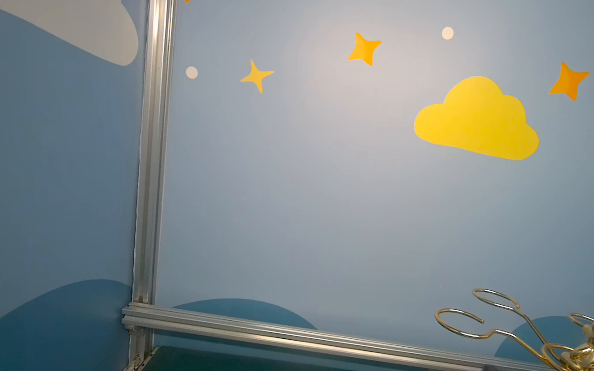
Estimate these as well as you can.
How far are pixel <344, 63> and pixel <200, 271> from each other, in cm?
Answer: 47.0 cm
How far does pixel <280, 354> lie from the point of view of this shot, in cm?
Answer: 59.6 cm
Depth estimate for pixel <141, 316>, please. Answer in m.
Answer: 0.580 m
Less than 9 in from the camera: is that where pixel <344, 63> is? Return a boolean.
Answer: false
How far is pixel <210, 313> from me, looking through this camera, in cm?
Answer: 62.7 cm
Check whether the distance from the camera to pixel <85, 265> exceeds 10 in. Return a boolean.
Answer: true
